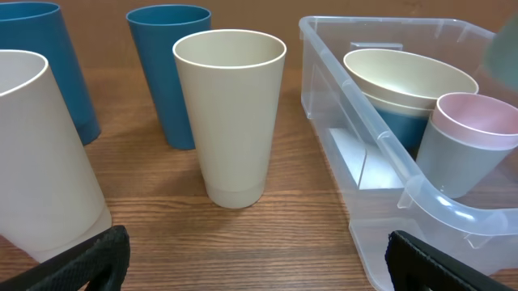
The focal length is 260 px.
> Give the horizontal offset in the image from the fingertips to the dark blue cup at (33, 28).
22.5 centimeters left
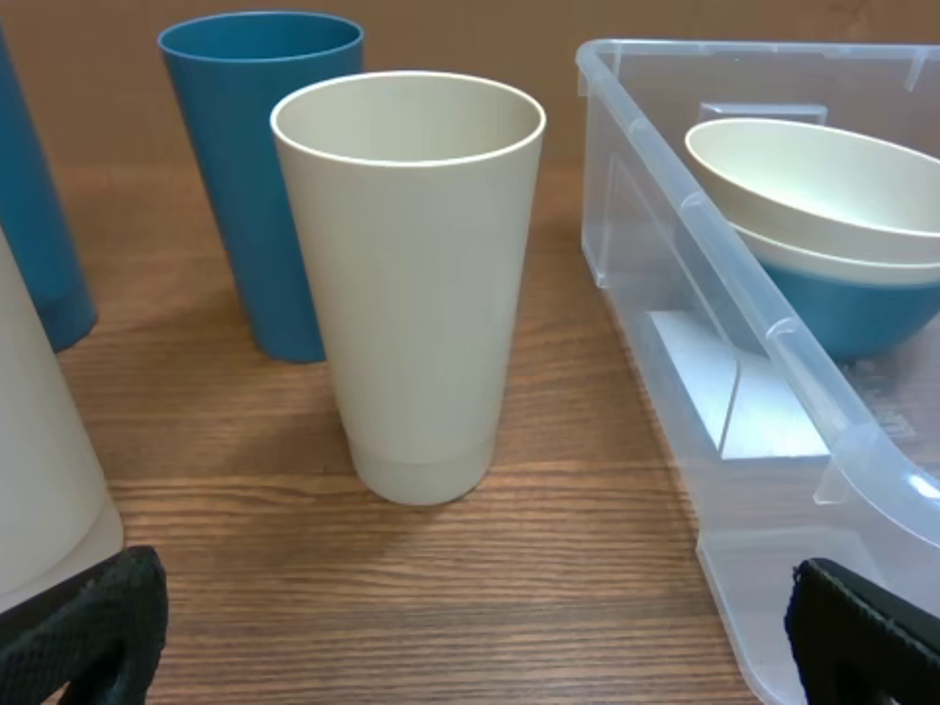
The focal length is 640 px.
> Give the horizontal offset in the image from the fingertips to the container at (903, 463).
9.7 centimeters right
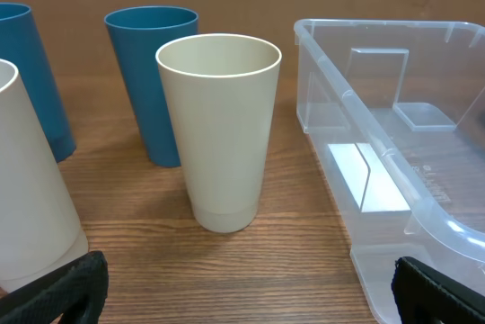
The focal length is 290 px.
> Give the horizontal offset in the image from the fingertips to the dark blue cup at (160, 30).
8.1 centimeters left
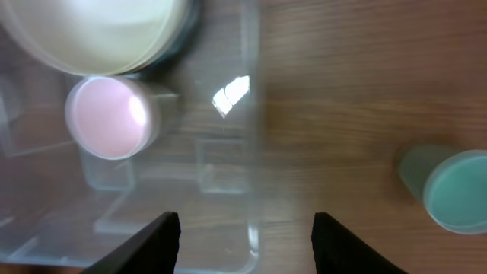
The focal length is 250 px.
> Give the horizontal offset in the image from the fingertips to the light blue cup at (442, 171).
18.4 centimeters right
